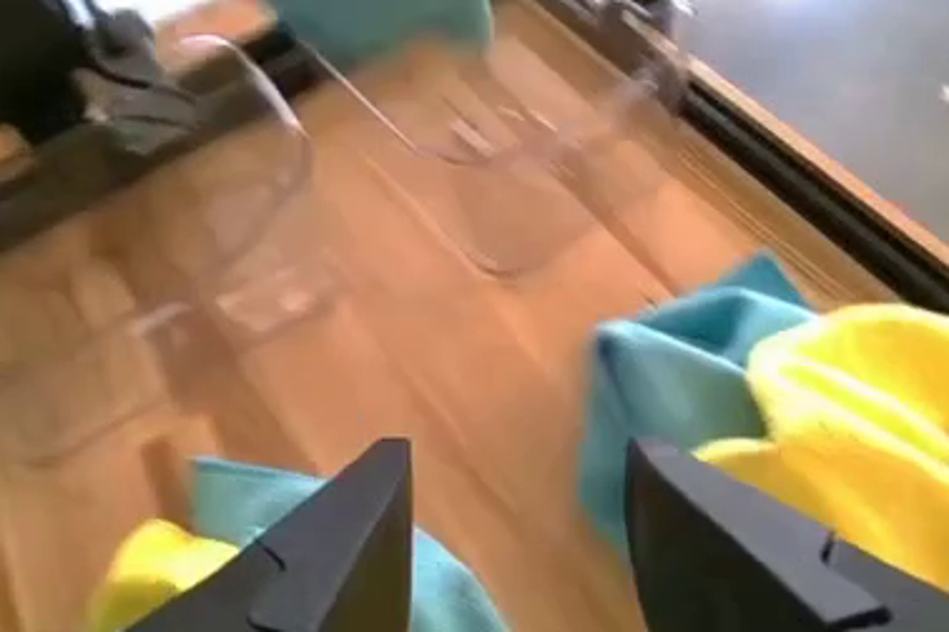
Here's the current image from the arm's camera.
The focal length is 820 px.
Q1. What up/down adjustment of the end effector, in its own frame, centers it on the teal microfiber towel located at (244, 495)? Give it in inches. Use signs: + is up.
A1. -6.6

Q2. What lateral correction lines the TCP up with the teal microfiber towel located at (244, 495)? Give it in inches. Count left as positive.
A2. 4.6

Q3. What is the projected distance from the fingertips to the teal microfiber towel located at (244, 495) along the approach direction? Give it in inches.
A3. 10.3

